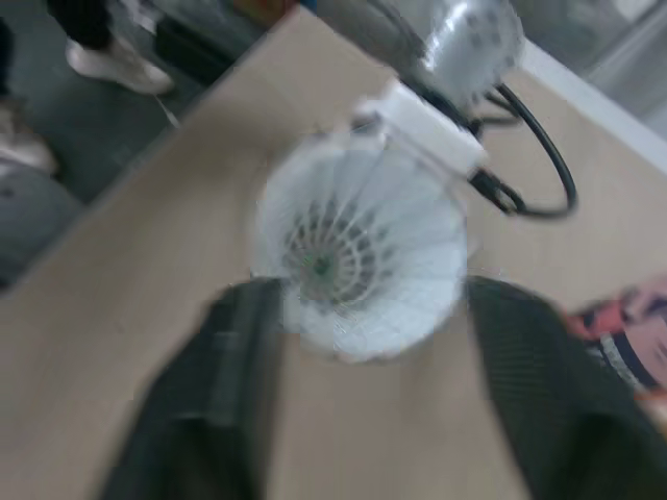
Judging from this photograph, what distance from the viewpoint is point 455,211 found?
13.6 centimetres

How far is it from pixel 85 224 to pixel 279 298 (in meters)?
0.194

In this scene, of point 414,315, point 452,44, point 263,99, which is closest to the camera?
point 414,315

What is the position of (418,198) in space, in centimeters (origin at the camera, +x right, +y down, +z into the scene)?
(2.8, -1.8, 13.9)

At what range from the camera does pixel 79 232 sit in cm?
23.4

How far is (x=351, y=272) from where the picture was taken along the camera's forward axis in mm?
146

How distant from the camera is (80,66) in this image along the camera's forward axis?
104.2 centimetres

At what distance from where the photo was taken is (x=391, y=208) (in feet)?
0.467

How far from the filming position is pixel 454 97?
0.217 meters

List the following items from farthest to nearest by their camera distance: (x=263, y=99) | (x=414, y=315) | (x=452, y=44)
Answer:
(x=263, y=99) → (x=452, y=44) → (x=414, y=315)

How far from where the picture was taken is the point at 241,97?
330mm

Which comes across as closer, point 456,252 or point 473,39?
point 456,252

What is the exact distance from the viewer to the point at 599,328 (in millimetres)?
253

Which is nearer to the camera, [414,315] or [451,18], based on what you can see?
[414,315]

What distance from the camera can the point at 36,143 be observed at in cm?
89.9

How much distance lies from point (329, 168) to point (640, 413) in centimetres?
10.5

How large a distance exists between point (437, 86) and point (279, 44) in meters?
0.226

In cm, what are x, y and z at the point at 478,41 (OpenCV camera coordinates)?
(7.7, -11.3, 21.8)

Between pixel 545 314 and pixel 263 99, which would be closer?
pixel 545 314

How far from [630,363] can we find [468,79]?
181 millimetres

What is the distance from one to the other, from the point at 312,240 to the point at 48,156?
1.021 meters

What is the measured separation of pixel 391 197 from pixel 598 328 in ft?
0.641

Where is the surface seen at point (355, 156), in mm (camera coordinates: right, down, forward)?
(7, -32, 137)
